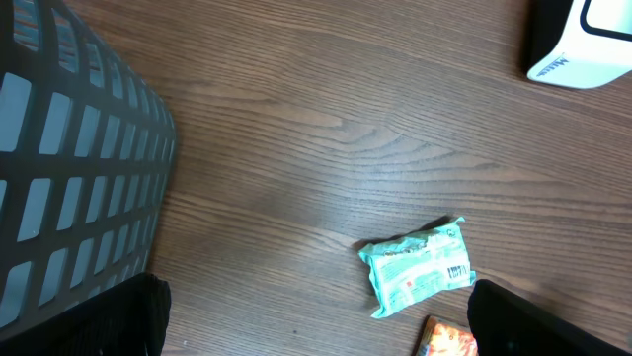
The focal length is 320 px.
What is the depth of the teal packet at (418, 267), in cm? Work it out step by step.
Real size ≈ 6.9 cm
Endpoints: (408, 235), (427, 297)
Apparent size = sqrt((427 - 408)^2 + (297 - 235)^2) = 65 px
Distance from the camera = focal length * real size / apparent size = 320 * 6.9 / 65 = 34.0 cm
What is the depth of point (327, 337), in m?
0.354
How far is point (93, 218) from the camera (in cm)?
17.9
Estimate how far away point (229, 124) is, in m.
0.345
